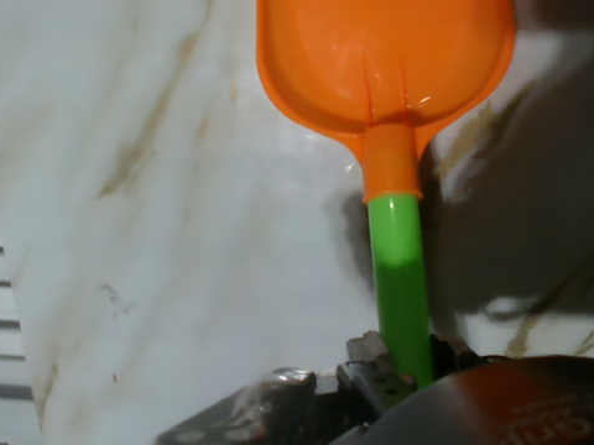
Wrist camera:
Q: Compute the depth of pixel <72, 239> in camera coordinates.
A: 30.3 cm
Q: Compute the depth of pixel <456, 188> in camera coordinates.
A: 25.9 cm
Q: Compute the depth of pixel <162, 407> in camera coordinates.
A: 32.2 cm
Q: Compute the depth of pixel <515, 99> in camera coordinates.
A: 24.4 cm
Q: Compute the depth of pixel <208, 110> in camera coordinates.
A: 27.0 cm
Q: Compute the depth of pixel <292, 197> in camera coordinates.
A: 27.4 cm
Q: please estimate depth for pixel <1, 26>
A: 27.7 cm
